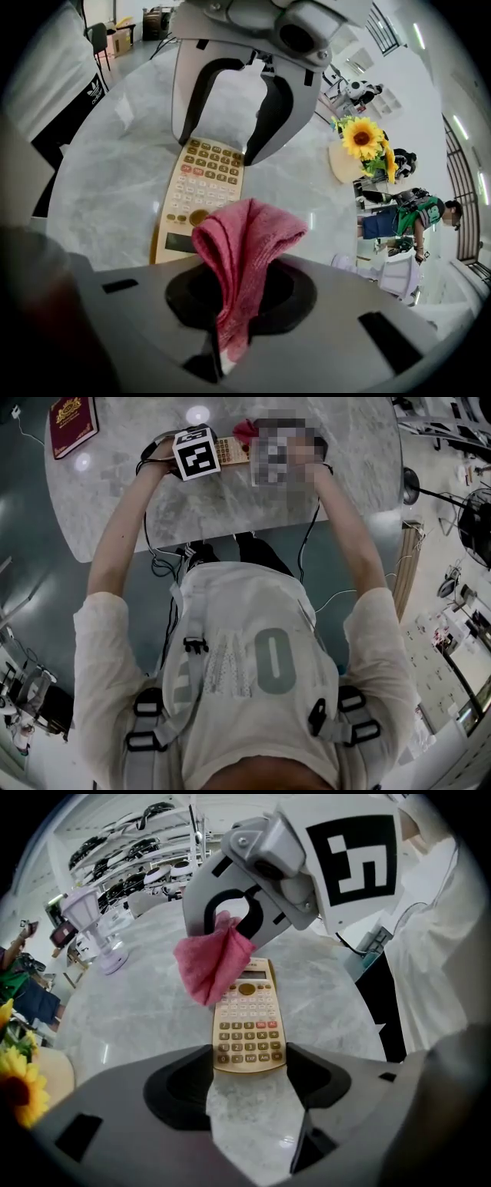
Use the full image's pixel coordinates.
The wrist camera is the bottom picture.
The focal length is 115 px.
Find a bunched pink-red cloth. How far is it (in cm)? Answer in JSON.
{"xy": [211, 962], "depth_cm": 11.7}
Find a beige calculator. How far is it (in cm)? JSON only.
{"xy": [247, 1017], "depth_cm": 12.4}
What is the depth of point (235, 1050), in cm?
10.4
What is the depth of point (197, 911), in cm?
9.9
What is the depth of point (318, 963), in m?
0.218
